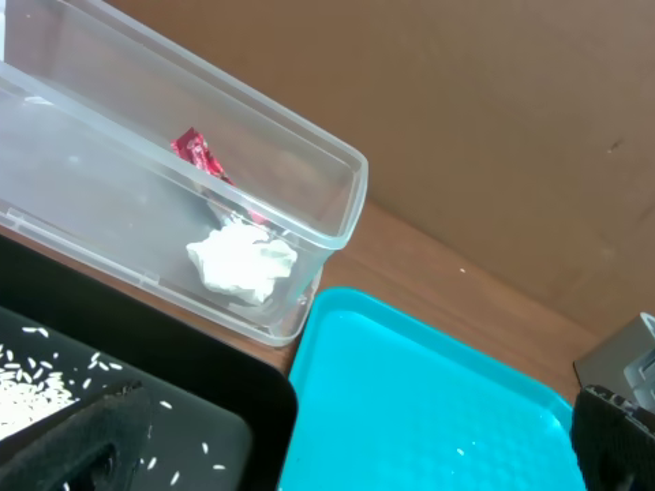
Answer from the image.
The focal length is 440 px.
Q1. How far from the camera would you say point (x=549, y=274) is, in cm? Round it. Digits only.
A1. 62

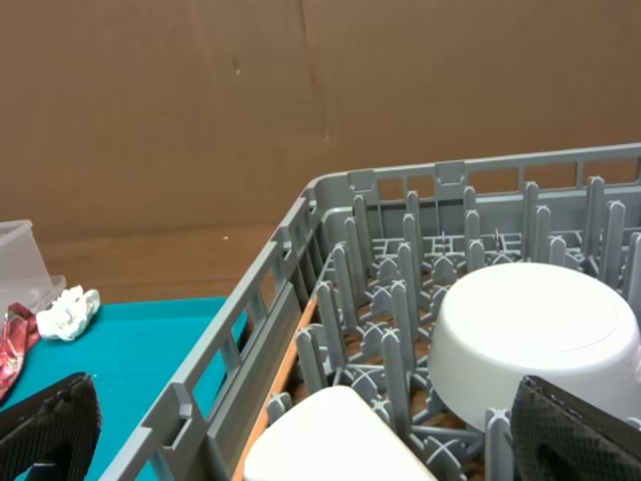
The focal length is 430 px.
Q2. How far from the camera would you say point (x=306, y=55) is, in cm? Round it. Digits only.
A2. 55

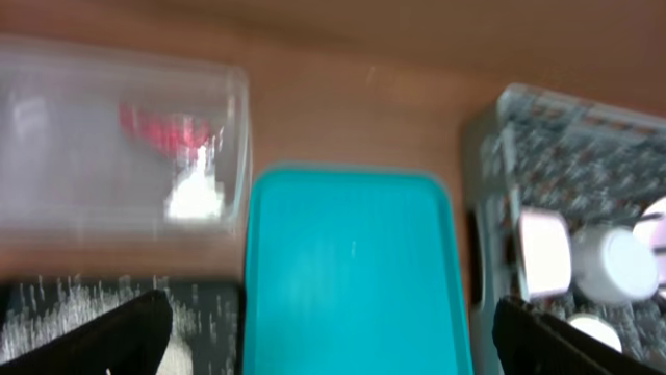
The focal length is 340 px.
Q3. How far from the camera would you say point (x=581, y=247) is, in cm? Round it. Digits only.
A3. 49

